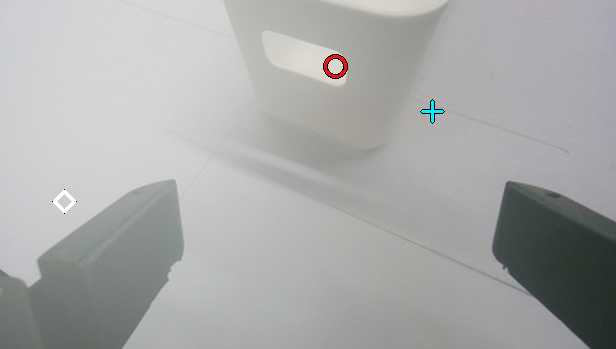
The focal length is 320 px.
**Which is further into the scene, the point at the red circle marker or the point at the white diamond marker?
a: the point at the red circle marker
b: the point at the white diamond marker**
a

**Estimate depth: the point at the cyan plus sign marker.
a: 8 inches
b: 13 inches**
a

